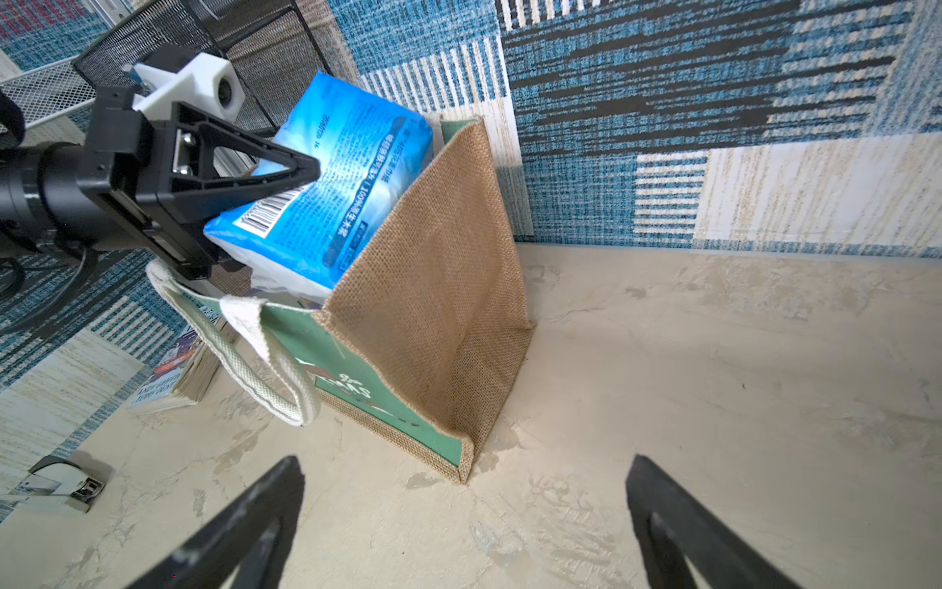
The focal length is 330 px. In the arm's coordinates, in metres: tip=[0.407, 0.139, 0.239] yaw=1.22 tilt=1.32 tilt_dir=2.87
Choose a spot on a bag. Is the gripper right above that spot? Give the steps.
Bag: pixel (410, 350)
Where the gripper would land: below the image
Error right in the image ≈ -0.060 m
Error up in the image ≈ 0.107 m
Image right, in the arm's axes = (cos(yaw), sin(yaw)) = (cos(1.22), sin(1.22)) = (0.344, 0.939)
Image up, in the arm's axes = (-sin(yaw), cos(yaw)) = (-0.939, 0.344)
Move = error right × image right + error up × image up = -0.060 × (0.344, 0.939) + 0.107 × (-0.939, 0.344) = (-0.121, -0.020) m
Goal = tip + move = (0.407, 0.139) + (-0.121, -0.020) = (0.286, 0.119) m
Distance to move = √((-0.121)² + (-0.020)²) = 0.123 m
Lined up (within 0.02 m)? 0.123 ≥ 0.02, so no
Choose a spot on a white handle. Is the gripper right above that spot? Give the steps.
White handle: pixel (240, 309)
Where the gripper would land: below the image
Error right in the image ≈ -0.124 m
Error up in the image ≈ 0.090 m
Image right, in the arm's axes = (cos(yaw), sin(yaw)) = (cos(1.22), sin(1.22)) = (0.344, 0.939)
Image up, in the arm's axes = (-sin(yaw), cos(yaw)) = (-0.939, 0.344)
Move = error right × image right + error up × image up = -0.124 × (0.344, 0.939) + 0.090 × (-0.939, 0.344) = (-0.127, -0.085) m
Goal = tip + move = (0.407, 0.139) + (-0.127, -0.085) = (0.280, 0.054) m
Distance to move = √((-0.127)² + (-0.085)²) = 0.153 m
Lined up (within 0.02 m)? 0.153 ≥ 0.02, so no
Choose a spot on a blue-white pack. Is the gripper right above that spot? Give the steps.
Blue-white pack: pixel (299, 234)
Where the gripper would land: below the image
Error right in the image ≈ -0.099 m
Error up in the image ≈ 0.133 m
Image right, in the arm's axes = (cos(yaw), sin(yaw)) = (cos(1.22), sin(1.22)) = (0.344, 0.939)
Image up, in the arm's axes = (-sin(yaw), cos(yaw)) = (-0.939, 0.344)
Move = error right × image right + error up × image up = -0.099 × (0.344, 0.939) + 0.133 × (-0.939, 0.344) = (-0.159, -0.047) m
Goal = tip + move = (0.407, 0.139) + (-0.159, -0.047) = (0.248, 0.092) m
Distance to move = √((-0.159)² + (-0.047)²) = 0.166 m
Lined up (within 0.02 m)? 0.166 ≥ 0.02, so no
